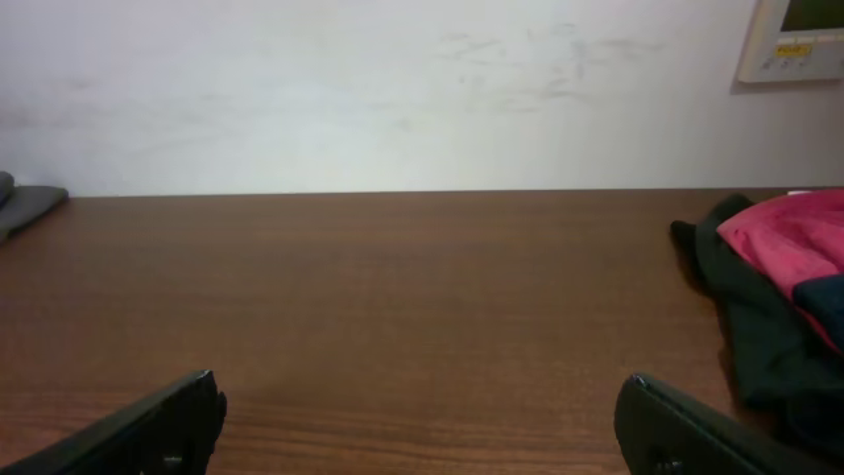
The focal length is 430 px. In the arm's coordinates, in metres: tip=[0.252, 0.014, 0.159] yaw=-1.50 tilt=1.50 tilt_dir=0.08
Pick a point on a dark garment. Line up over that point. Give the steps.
Dark garment: at (789, 370)
Where the gripper would land: below the image
Error right in the image ≈ 0.246 m
Error up in the image ≈ 0.148 m
Image right, in the arm's axes = (cos(yaw), sin(yaw)) = (cos(-1.50), sin(-1.50)) = (0.071, -0.997)
Image up, in the arm's axes = (-sin(yaw), cos(yaw)) = (0.997, 0.071)
Move = error right · image right + error up · image up = 0.246 · (0.071, -0.997) + 0.148 · (0.997, 0.071) = (0.165, -0.235) m
Target = tip + move = (0.252, 0.014) + (0.165, -0.235) = (0.417, -0.221) m
Distance to move = √(0.165² + (-0.235)²) = 0.287 m
Lined up already (within 0.02 m)? 0.287 ≥ 0.02, so no
